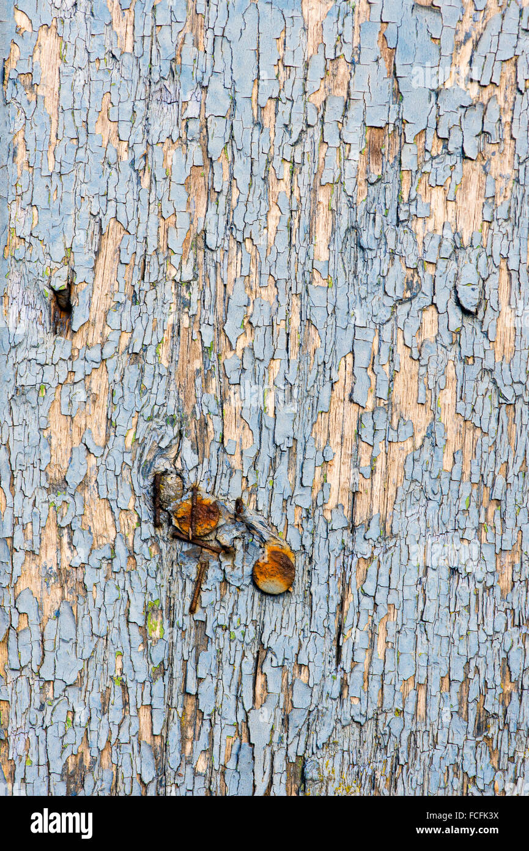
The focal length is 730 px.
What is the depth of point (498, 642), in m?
0.252
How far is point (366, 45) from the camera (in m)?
0.242
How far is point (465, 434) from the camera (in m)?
0.251
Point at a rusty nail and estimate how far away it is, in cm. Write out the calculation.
Location: (198, 586)
Opposite edges: (191, 613), (204, 559)
Apparent size = √((204 - 191)² + (613 - 559)²) = 56 px
Physical size ≈ 1.9 cm
Distance = focal length · physical size / apparent size = 730 · 1.9 / 56 = 24.8 cm
